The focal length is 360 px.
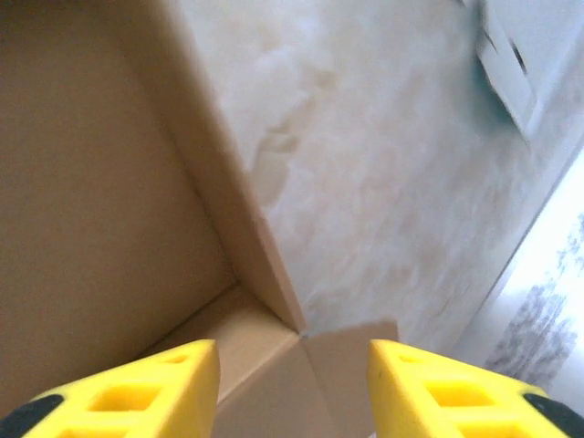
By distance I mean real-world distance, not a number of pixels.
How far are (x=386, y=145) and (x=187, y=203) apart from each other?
0.443 ft

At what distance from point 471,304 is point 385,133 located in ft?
1.08

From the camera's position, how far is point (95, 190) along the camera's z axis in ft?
0.43

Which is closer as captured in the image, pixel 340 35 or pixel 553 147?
pixel 340 35

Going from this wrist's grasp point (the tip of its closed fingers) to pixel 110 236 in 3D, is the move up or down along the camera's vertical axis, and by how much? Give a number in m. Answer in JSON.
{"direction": "up", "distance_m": 0.030}

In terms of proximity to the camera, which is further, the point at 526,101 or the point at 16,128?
the point at 526,101

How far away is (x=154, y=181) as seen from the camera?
0.474 ft

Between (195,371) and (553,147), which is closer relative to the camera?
(195,371)

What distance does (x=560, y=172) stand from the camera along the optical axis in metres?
0.49

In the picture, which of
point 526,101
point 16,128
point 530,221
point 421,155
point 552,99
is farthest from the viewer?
point 530,221

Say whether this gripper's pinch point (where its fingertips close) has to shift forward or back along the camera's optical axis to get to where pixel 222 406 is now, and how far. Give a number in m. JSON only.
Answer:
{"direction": "forward", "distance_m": 0.053}

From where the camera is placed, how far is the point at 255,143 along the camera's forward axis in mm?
168

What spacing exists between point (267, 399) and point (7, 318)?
0.11 meters

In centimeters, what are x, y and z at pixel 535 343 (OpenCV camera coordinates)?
(31.3, 15.6, 45.8)

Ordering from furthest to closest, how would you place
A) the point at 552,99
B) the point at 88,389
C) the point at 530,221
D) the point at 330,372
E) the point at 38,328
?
the point at 530,221, the point at 552,99, the point at 330,372, the point at 38,328, the point at 88,389

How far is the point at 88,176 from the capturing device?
0.13 meters

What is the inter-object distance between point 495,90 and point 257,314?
266 mm

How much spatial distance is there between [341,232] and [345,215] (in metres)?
0.01

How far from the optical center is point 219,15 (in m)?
0.14

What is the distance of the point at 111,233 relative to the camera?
14.1 centimetres

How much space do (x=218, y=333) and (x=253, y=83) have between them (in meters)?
0.12

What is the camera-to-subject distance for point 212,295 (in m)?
0.18

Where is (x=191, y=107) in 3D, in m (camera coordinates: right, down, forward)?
(-0.038, -0.043, 0.133)

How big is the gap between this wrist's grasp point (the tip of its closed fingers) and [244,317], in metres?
0.09

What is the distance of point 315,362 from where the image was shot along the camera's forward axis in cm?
16.7

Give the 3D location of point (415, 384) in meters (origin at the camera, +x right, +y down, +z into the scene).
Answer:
(0.024, 0.031, 0.068)

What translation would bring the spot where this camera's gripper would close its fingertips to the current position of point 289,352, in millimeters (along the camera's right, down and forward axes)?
(-2, 22, 64)
